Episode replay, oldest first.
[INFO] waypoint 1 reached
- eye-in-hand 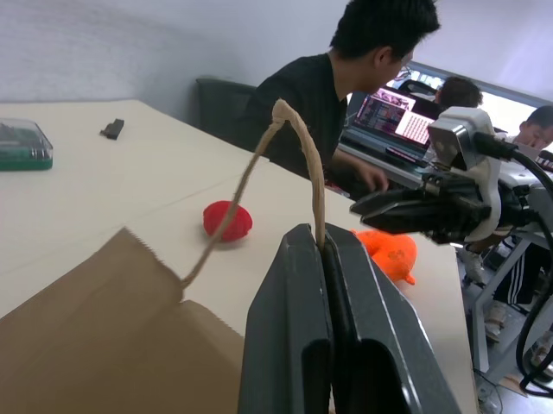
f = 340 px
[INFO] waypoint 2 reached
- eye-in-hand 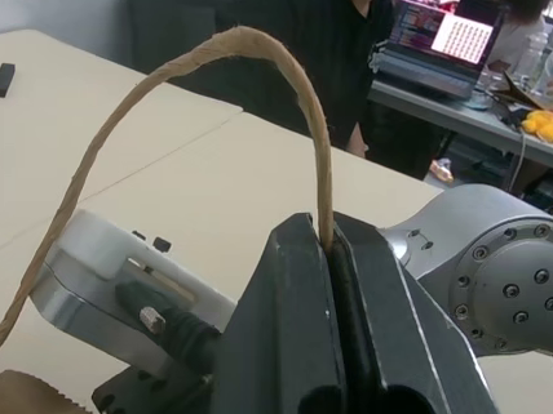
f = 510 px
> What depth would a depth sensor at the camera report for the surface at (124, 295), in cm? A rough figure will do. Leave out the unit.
14
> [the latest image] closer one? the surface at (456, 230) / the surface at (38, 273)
surface at (38, 273)
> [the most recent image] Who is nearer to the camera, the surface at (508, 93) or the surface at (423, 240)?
surface at (423, 240)
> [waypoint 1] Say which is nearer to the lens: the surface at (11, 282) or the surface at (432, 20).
surface at (11, 282)
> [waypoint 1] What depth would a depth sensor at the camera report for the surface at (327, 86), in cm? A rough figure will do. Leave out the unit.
91
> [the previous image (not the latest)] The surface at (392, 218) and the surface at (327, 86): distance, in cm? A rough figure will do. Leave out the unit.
72
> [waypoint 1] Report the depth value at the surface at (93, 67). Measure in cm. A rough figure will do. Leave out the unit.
80
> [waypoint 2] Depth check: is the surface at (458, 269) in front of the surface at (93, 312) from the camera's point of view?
no
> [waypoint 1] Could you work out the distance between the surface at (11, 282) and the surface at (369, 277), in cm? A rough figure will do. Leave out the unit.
30
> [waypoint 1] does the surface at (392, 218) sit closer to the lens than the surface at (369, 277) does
no
